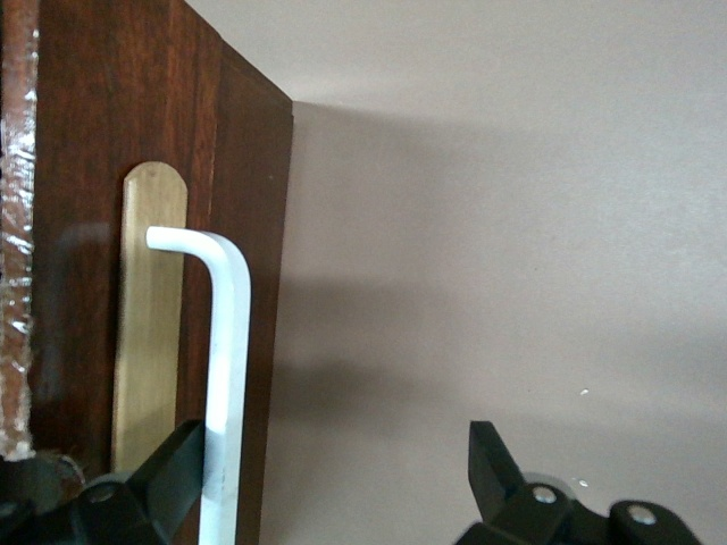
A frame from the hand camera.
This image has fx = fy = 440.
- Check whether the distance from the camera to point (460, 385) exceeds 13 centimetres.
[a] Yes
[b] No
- [a] Yes
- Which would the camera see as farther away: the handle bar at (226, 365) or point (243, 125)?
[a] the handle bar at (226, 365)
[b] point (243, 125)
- [b] point (243, 125)
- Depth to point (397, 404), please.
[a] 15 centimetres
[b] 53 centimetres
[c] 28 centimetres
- [c] 28 centimetres
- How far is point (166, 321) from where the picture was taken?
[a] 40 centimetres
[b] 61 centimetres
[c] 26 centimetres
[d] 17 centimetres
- [d] 17 centimetres
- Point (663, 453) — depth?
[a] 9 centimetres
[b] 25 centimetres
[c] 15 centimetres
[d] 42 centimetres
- [b] 25 centimetres
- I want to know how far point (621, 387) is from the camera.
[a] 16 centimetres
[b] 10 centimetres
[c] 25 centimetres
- [c] 25 centimetres
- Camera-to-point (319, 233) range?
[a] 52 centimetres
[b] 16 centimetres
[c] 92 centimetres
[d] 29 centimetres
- [d] 29 centimetres
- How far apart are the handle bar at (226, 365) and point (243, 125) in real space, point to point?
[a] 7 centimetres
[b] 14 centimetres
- [b] 14 centimetres
